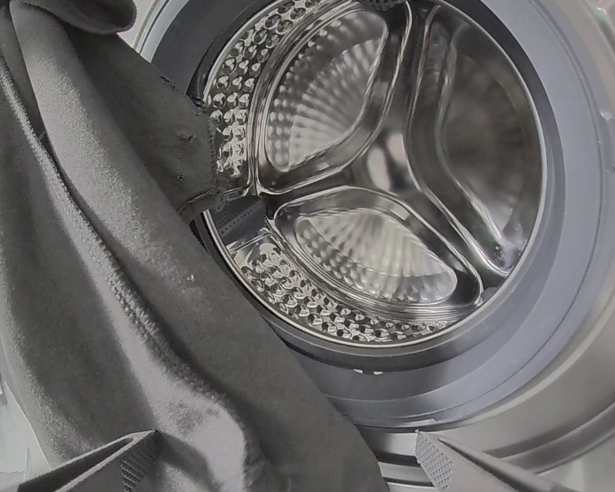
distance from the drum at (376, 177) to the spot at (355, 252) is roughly 134 mm
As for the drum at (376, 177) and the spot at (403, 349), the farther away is the drum at (376, 177).
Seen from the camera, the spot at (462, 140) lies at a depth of 341 mm.
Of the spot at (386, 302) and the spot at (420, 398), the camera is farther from the spot at (386, 302).
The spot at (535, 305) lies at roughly 104 mm from the camera.
